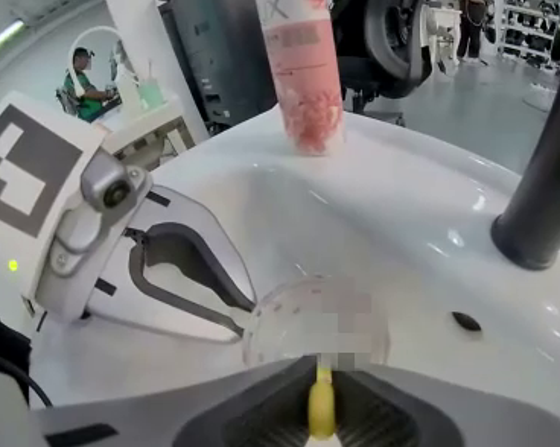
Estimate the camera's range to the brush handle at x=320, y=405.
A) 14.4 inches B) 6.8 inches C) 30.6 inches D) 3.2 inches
D)

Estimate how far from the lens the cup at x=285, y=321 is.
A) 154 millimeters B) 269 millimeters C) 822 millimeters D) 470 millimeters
A)

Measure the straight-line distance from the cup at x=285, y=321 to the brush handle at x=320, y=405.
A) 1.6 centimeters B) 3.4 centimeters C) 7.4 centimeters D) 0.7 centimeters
C)

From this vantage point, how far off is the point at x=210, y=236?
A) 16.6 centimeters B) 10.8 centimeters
A)

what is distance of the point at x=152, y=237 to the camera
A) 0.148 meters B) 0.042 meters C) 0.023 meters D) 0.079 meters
A)

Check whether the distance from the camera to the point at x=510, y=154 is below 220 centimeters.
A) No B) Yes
B)

